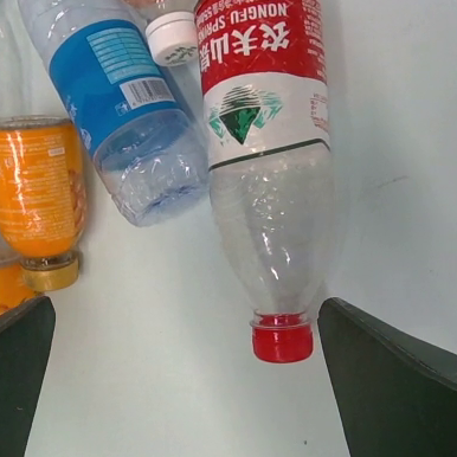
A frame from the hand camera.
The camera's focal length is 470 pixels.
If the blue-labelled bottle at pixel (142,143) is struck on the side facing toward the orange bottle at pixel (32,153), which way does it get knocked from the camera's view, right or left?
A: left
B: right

B

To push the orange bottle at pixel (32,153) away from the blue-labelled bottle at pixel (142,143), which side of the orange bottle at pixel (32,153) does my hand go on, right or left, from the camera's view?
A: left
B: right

B

